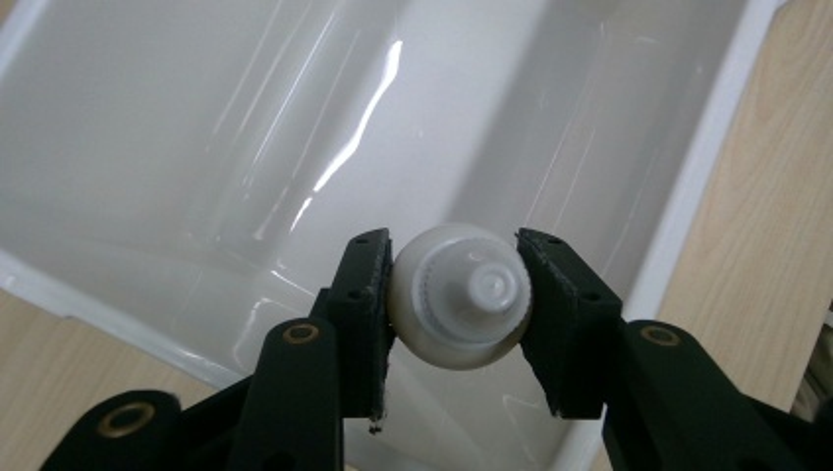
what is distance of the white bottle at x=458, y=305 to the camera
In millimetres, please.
80 millimetres.
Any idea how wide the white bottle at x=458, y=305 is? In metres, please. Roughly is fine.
0.03 metres.
